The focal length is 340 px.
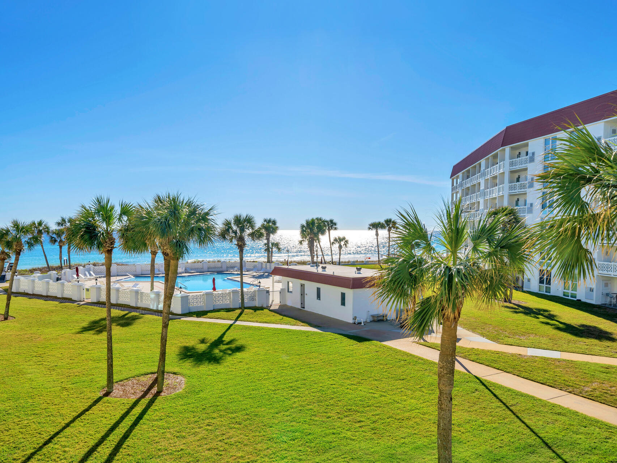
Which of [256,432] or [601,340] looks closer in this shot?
[256,432]

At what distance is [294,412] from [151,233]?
672 centimetres

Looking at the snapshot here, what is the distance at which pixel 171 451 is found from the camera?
25.5 ft

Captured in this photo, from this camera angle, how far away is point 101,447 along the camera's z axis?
7812 millimetres

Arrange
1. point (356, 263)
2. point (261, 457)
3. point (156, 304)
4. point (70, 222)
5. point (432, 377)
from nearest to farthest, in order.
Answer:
1. point (261, 457)
2. point (70, 222)
3. point (432, 377)
4. point (156, 304)
5. point (356, 263)

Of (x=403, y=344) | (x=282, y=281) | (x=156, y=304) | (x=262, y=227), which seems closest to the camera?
(x=403, y=344)

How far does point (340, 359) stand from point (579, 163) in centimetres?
1085

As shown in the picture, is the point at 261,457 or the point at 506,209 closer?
the point at 261,457

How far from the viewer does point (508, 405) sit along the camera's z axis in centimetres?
1012

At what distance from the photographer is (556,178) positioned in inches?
232

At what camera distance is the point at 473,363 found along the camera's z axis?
13.8 meters

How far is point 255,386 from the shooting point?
11133mm

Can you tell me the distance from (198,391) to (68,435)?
3.40 meters

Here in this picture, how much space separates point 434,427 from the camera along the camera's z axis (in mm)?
8898

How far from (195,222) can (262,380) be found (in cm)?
574

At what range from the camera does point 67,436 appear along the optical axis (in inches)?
323

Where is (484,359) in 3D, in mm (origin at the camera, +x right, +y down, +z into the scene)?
(7266, 5254, 14125)

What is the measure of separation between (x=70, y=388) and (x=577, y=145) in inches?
567

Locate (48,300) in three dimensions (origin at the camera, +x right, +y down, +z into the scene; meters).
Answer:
(-18.80, 4.95, 24.77)

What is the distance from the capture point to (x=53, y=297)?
84.0ft

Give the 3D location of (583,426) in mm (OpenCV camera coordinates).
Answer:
(7231, 5127, 9023)

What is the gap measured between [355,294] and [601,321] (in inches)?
620

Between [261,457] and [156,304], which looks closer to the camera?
[261,457]
